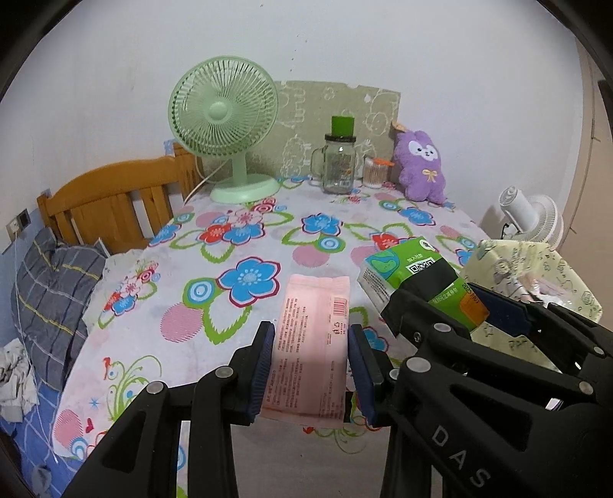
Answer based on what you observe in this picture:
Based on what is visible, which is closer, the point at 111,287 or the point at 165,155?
the point at 111,287

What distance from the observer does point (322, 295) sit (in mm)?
134

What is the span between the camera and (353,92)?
49.1cm

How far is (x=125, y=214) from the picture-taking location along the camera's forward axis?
62.4 centimetres

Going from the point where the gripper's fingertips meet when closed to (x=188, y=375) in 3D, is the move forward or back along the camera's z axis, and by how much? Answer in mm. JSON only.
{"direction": "forward", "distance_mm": 57}

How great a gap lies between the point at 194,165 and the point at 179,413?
65.6cm

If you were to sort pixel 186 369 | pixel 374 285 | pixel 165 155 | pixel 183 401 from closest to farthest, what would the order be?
pixel 183 401, pixel 374 285, pixel 186 369, pixel 165 155

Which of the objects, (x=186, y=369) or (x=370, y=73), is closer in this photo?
(x=186, y=369)

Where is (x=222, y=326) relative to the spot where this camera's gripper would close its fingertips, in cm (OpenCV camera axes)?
(-9.3, 2.9, 10.6)

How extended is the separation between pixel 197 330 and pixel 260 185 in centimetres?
38.7

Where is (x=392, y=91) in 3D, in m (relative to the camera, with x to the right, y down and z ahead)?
(0.229, -0.483, 0.484)

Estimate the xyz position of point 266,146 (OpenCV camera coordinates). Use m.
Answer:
(-0.116, -0.334, 0.582)

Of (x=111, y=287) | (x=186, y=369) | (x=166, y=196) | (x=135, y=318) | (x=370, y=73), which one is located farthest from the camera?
(x=166, y=196)

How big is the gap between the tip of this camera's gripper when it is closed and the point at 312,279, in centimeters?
3.2

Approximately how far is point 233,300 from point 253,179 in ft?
1.26

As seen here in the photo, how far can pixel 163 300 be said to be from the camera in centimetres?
26.0

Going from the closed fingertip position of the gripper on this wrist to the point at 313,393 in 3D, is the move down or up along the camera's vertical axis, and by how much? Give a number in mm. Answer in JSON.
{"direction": "down", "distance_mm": 23}

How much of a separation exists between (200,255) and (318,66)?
0.55m

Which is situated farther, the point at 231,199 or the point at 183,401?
the point at 231,199

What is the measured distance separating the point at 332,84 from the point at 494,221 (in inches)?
31.24

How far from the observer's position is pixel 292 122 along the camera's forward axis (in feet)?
1.78

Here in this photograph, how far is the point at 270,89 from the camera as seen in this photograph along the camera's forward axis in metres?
0.34

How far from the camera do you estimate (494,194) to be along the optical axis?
65.9cm

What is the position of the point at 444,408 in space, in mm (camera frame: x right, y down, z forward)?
(31, 32, 40)

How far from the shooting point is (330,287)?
0.457 ft

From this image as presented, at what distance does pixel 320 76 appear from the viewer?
463 millimetres

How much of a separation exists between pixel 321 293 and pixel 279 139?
1.885ft
